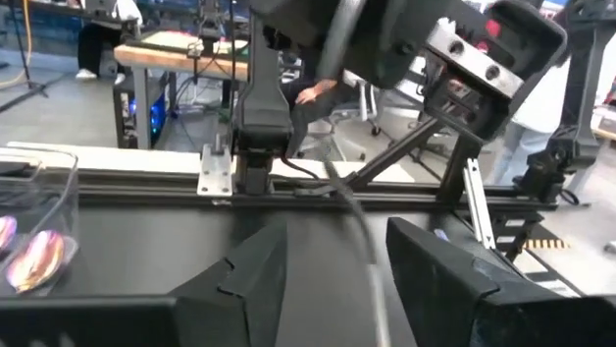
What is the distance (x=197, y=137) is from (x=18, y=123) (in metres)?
1.323

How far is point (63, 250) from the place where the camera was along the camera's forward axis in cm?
32.5

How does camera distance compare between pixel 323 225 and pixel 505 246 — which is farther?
pixel 505 246

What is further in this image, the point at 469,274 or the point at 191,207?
the point at 191,207

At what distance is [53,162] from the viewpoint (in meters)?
0.465

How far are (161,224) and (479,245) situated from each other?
0.475 metres

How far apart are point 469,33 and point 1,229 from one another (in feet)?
1.472

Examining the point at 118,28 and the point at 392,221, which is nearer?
the point at 392,221

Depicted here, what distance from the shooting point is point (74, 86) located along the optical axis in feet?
10.499

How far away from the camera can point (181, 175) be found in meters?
0.498

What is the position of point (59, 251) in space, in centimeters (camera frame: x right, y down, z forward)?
(-25.3, 7.9, 32.0)

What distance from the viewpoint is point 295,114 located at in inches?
17.64

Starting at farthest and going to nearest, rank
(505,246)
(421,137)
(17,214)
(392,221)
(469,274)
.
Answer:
(505,246) > (421,137) > (17,214) > (392,221) > (469,274)

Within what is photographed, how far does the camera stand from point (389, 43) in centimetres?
11.5

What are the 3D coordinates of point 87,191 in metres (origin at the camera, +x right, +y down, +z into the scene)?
(-0.297, 0.024, 0.426)

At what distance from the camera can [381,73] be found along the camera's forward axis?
0.409ft

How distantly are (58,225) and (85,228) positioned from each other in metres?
0.059

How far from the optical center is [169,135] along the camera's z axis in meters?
2.283

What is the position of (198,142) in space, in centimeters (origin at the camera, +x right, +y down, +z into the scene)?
(-77.2, -22.1, 224.6)

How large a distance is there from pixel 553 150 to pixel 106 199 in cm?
80.2

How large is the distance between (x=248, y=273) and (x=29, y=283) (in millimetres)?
340

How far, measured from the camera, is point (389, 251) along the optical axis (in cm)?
10.3

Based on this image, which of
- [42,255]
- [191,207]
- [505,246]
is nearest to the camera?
[42,255]
